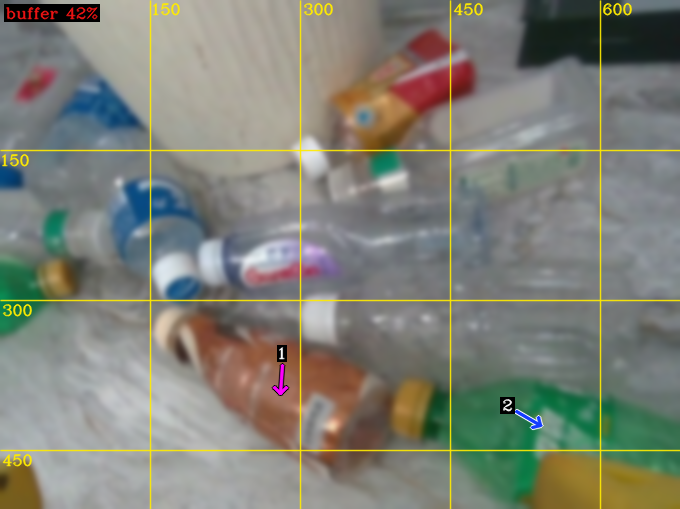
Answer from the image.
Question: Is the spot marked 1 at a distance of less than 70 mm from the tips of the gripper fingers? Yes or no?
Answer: No

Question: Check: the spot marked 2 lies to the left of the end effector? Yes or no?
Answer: No

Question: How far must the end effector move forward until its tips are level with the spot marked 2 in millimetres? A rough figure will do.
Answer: 98

